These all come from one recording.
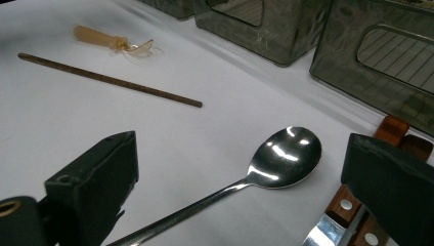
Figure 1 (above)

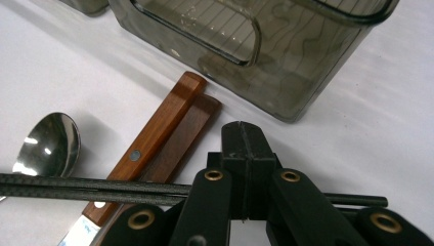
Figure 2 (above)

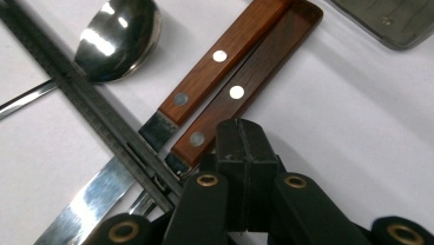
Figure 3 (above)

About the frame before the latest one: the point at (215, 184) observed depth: 6.4 centimeters
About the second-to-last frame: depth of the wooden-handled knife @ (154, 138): 12.1 centimeters
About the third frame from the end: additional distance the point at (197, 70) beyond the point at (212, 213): 9.8 centimeters
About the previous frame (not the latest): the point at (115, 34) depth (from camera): 16.7 centimeters
